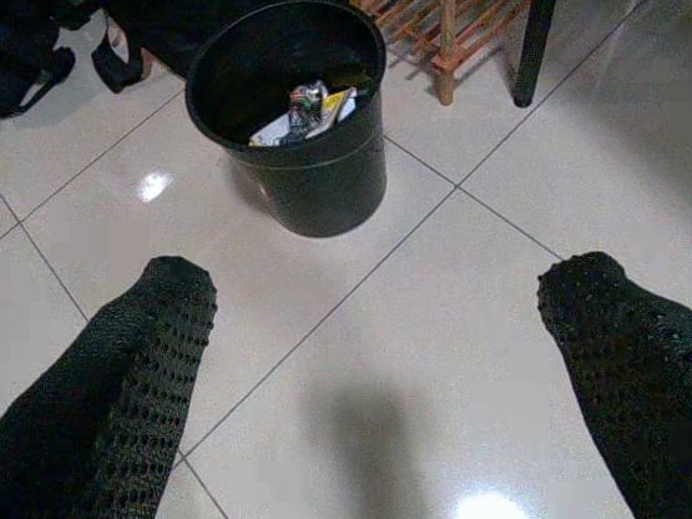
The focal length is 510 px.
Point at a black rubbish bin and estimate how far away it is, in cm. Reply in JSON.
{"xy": [322, 182], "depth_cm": 65.1}
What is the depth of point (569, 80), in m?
0.85
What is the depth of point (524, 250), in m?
0.74
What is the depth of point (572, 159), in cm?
78.8
